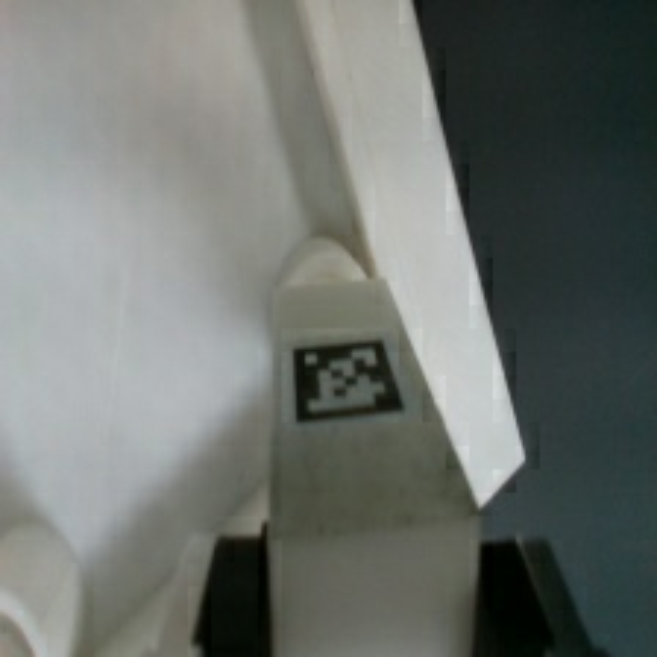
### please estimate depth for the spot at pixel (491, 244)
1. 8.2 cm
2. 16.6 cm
2

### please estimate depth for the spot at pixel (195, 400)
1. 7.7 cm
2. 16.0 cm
2

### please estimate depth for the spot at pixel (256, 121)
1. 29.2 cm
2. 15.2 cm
2

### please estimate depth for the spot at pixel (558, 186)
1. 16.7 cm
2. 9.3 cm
1

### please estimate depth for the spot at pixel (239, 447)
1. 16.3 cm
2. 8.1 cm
1

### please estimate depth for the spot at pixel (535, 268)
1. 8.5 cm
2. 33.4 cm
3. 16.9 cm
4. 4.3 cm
3

